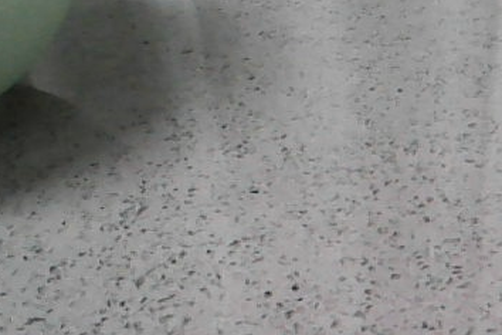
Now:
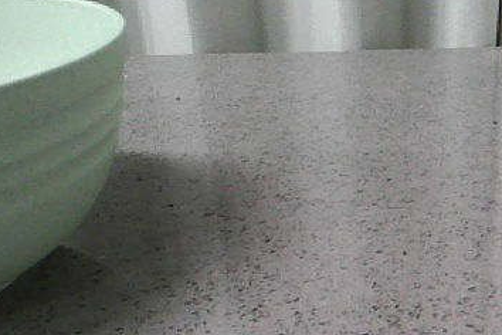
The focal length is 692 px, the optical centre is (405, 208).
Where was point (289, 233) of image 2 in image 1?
[275, 70]
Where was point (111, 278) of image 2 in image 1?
[83, 115]
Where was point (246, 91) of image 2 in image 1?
out of view
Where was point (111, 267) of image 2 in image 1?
[83, 104]
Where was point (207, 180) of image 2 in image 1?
[185, 18]
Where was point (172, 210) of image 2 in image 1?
[147, 48]
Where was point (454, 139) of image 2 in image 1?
out of view
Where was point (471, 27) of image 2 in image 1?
out of view
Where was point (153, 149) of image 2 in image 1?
out of view
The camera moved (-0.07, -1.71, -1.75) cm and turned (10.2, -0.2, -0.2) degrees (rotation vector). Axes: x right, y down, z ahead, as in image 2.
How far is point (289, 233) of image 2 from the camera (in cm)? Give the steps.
Same point in image 1: (275, 70)
Lens distortion: small
Corrected for the turn = (275, 70) rotated by (-10.2, 0.2, 0.2) degrees = (280, 195)
Parallax in y = 195 − 233 = -38 px
Pixels from centre = 195 − 208 = -13 px
Depth = (focal length × move down − pixels from centre × move ahead) / parallax = (692 × (-1.71) − (-13) × (-1.75)) / (-38) = (-1183.32 − 22.75) / (-38) = -1206.07 / (-38) = 31.7 cm
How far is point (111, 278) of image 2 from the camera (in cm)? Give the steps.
Same point in image 1: (83, 115)
Lens distortion: small
Corrected for the turn = (83, 115) rotated by (-10.2, 0.2, 0.2) degrees = (89, 238)
Parallax in y = 238 − 278 = -40 px
Pixels from centre = 238 − 208 = 30 px
Depth = (focal length × move down − pixels from centre × move ahead) / parallax = (692 × (-1.71) − 30 × (-1.75)) / (-40) = (-1183.32 − (-52.5)) / (-40) = -1130.82 / (-40) = 28.3 cm
